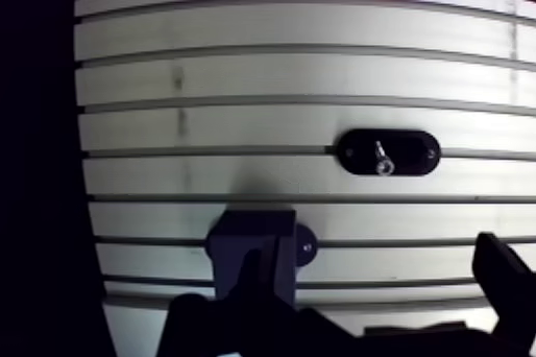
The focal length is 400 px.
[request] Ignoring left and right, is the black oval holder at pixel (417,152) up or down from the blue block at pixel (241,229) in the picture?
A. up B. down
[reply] A. up
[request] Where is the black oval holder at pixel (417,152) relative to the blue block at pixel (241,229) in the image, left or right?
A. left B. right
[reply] B. right
